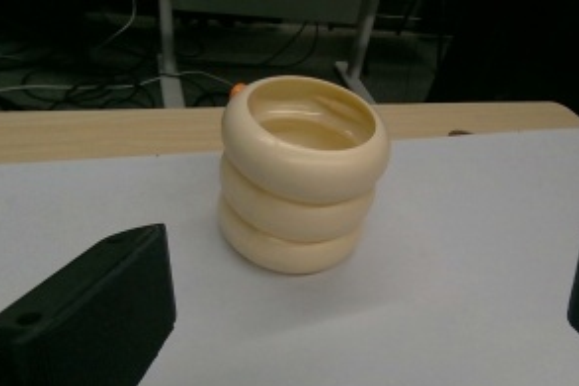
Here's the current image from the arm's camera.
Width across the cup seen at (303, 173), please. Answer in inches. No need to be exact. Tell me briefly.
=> To grasp the cup seen at (303, 173), the gripper must open about 4 in.
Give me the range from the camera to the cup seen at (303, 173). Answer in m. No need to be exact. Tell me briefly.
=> The distance between the lens and the cup seen at (303, 173) is 0.23 m.
